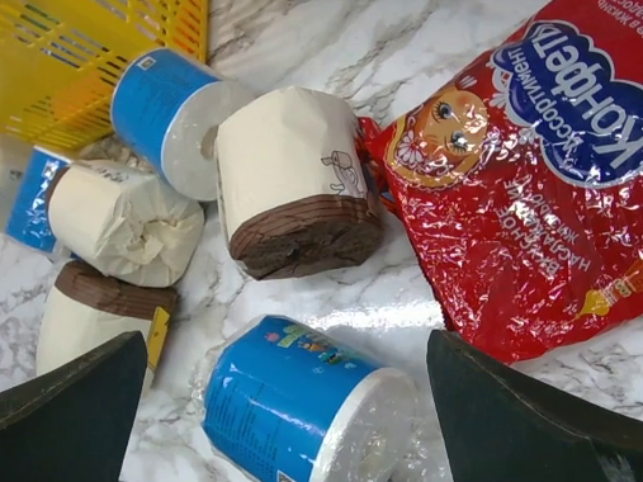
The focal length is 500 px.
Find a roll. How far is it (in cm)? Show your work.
Location: (171, 102)
Opposite edges: (155, 164), (204, 66)
Size in the image = √((204 - 155)² + (164 - 66)²) = 110 px
Real size ≈ 9.4 cm
Depth = focal length × real size / size in the image = 500 × 9.4 / 110 = 42.7 cm
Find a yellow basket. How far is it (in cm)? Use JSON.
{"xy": [17, 53], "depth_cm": 44.2}
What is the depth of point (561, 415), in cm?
8.4
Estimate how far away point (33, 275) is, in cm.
70.0
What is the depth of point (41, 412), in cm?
9.1
